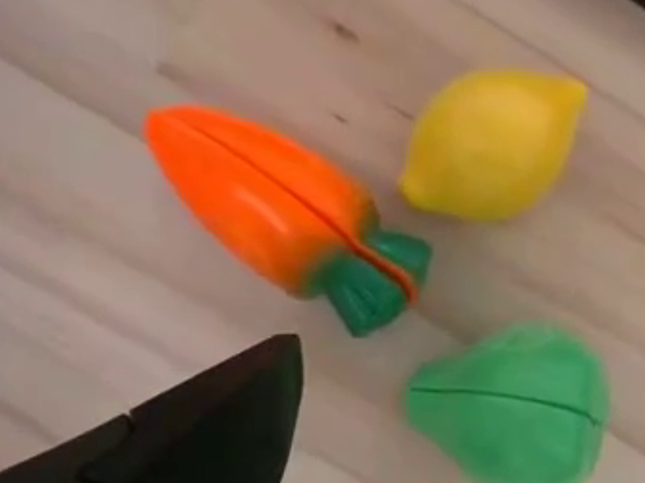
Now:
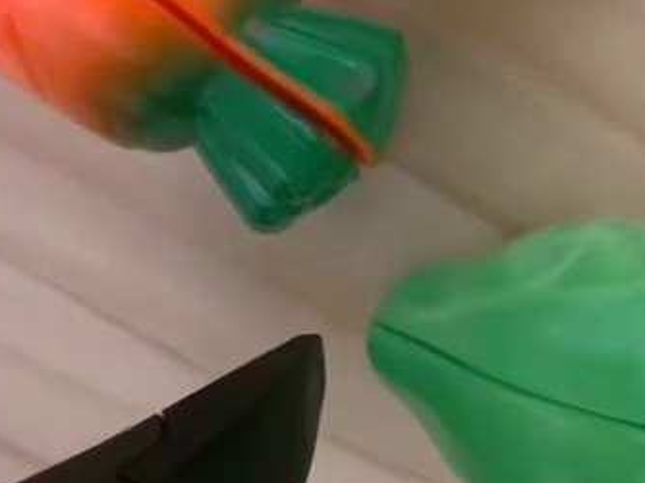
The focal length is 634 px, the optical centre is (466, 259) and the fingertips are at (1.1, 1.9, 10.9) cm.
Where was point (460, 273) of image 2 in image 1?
[452, 353]
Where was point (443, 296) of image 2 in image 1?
[446, 362]
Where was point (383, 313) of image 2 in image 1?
[414, 382]
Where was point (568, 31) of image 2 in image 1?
[505, 245]
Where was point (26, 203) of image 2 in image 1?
[197, 336]
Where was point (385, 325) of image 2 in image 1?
[416, 388]
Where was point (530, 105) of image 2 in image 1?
[485, 279]
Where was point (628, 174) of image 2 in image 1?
[536, 313]
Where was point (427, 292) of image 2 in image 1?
[437, 364]
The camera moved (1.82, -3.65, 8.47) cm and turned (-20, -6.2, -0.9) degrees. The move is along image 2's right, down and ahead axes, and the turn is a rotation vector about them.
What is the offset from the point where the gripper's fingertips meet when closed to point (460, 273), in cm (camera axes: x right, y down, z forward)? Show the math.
Same point in image 1: (452, 353)
Lens distortion: small
Corrected for the turn = (452, 353) rotated by (20, 6.2, 0.9) degrees = (522, 129)
Parallax in y = 129 - 273 = -144 px
Pixels from centre = 129 - 259 = -130 px
Depth = (focal length · move down - pixels from centre · move ahead) / parallax = (634 · (-3.65) - (-130) · 8.47) / (-144) = (-2314.1 - (-1101.1)) / (-144) = -1213 / (-144) = 8.4 cm
Right of the camera = (x - centre x) · depth / focal length = (460 - 466) · 8.4 / 634 = -0.1 cm
Down from the camera = (y - centre y) · depth / focal length = (273 - 259) · 8.4 / 634 = 0.2 cm
Offset = (right, down, depth) - fingertips = (-0.1, 0.2, 8.4) - (1.1, 1.9, 10.9) = (-1.2, -1.7, -2.5) cm
Would the fingertips close on that exact spot? no
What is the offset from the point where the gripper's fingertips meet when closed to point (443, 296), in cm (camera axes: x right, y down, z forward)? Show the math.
Same point in image 1: (446, 362)
Lens distortion: small
Corrected for the turn = (446, 362) rotated by (20, 6.2, 0.9) degrees = (516, 138)
Parallax in y = 138 - 296 = -158 px
Pixels from centre = 138 - 259 = -121 px
Depth = (focal length · move down - pixels from centre · move ahead) / parallax = (634 · (-3.65) - (-121) · 8.47) / (-158) = (-2314.1 - (-1024.87)) / (-158) = -1289.23 / (-158) = 8.2 cm
Right of the camera = (x - centre x) · depth / focal length = (443 - 466) · 8.2 / 634 = -0.3 cm
Down from the camera = (y - centre y) · depth / focal length = (296 - 259) · 8.2 / 634 = 0.5 cm
Offset = (right, down, depth) - fingertips = (-0.3, 0.5, 8.2) - (1.1, 1.9, 10.9) = (-1.4, -1.4, -2.7) cm
Would the fingertips close on that exact spot? no
